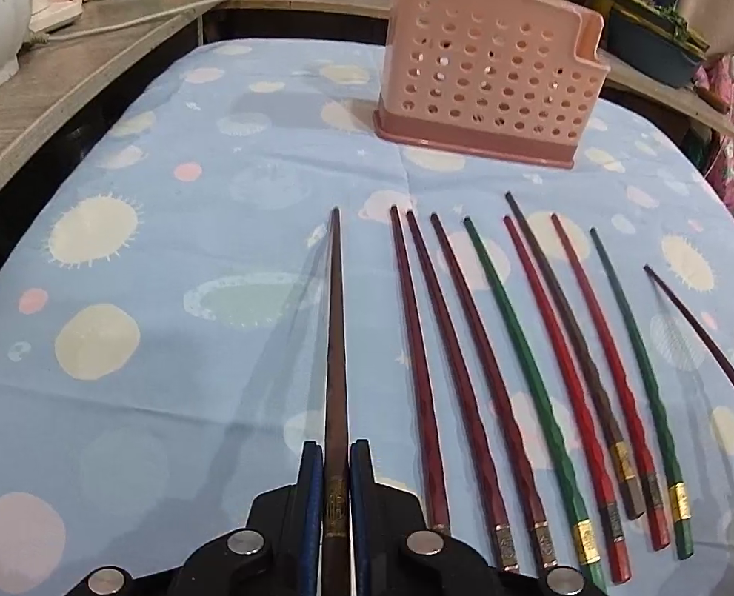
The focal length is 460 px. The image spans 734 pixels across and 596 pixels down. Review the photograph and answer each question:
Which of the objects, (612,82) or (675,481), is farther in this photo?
(612,82)

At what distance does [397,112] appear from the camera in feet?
1.131

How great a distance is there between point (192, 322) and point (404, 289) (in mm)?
114

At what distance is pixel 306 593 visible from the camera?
0.060 meters

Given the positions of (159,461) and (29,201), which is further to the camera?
(29,201)

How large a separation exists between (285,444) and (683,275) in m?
0.330

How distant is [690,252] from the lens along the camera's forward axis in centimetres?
33.3

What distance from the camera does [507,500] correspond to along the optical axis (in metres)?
0.178

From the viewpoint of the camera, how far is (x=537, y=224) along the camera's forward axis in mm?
312

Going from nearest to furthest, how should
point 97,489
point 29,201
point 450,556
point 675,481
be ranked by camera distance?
point 450,556 → point 97,489 → point 675,481 → point 29,201

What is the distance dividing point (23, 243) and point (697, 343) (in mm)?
466

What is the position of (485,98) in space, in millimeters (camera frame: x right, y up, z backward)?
(95, 159, -330)

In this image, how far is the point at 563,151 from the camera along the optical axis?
1.227 feet

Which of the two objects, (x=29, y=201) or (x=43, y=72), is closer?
(x=43, y=72)

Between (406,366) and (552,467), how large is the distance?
0.087 meters

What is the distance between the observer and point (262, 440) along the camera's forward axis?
0.182 m

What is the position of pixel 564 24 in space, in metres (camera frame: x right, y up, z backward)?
(0.153, 0.210, -0.278)

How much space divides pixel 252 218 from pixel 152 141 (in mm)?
138

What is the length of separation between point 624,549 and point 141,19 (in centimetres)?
59.0

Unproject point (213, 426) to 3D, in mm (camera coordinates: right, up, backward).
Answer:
(-66, -55, -183)

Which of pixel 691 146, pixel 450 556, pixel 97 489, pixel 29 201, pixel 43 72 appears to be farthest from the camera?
pixel 691 146

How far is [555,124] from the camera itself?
0.350 m

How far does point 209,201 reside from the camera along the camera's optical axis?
28.1 cm
